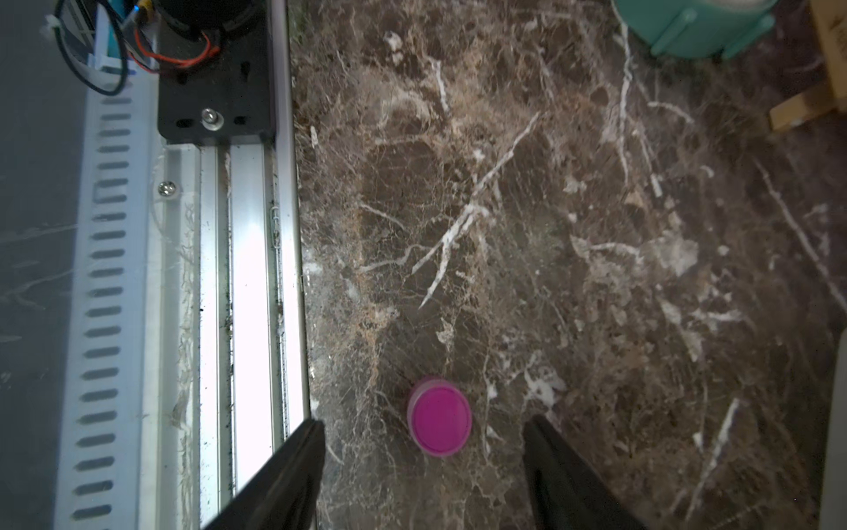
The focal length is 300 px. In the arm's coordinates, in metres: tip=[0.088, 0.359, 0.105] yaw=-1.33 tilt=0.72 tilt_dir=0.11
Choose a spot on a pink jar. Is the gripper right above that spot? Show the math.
Pink jar: pixel (440, 424)
Where the gripper would land: (407, 400)
Error right in the image: about 0.017 m
Error up in the image: about -0.010 m
Image right, in the arm's axes = (cos(yaw), sin(yaw)) = (cos(-1.33), sin(-1.33)) = (0.238, -0.971)
Image up, in the arm's axes = (-sin(yaw), cos(yaw)) = (0.971, 0.238)
Move = error right * image right + error up * image up = 0.017 * (0.238, -0.971) + (-0.010) * (0.971, 0.238) = (-0.006, -0.019) m
Goal = tip + move = (0.088, 0.359) + (-0.006, -0.019) = (0.082, 0.340) m
Distance to move = sqrt((-0.006)^2 + (-0.019)^2) = 0.01992 m
Lined up (within 0.02 m)? 0.01992 < 0.02, so yes
